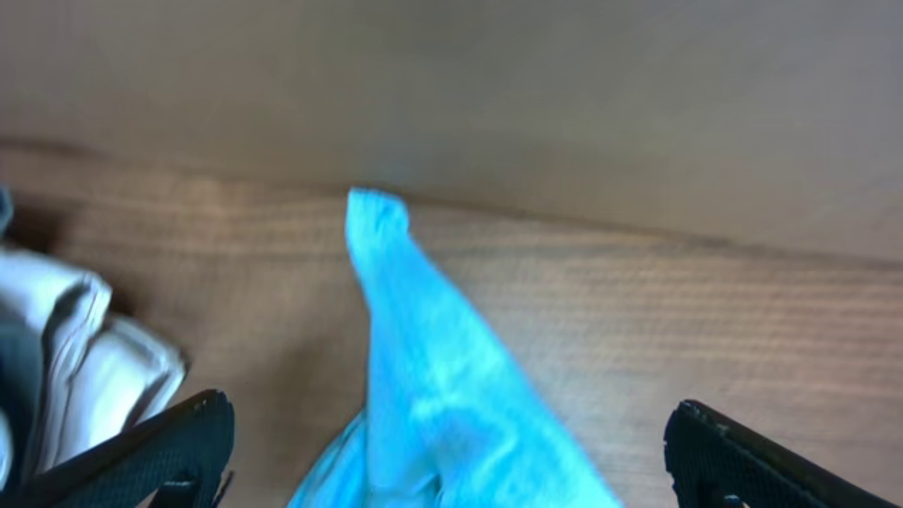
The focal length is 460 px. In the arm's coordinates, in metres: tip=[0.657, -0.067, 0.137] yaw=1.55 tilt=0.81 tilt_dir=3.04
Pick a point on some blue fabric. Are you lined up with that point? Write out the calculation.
Blue fabric: pixel (456, 442)
Spot straight below the gripper: (426, 420)
Offset right in the picture ≈ 0.015 m
Offset up in the picture ≈ -0.010 m
Picture right, in the arm's axes = (cos(yaw), sin(yaw)) = (cos(1.55), sin(1.55)) = (0.021, 1.000)
Picture up, in the arm's axes = (-sin(yaw), cos(yaw)) = (-1.000, 0.021)
Move = offset right × picture right + offset up × picture up = 0.015 × (0.021, 1.000) + (-0.010) × (-1.000, 0.021) = (0.010, 0.015) m
Target = tip + move = (0.657, -0.067) + (0.010, 0.015) = (0.667, -0.052) m
Length of the move = √(0.010² + 0.015²) = 0.018 m
Lined up (within 0.02 m)? 0.018 < 0.02, so yes
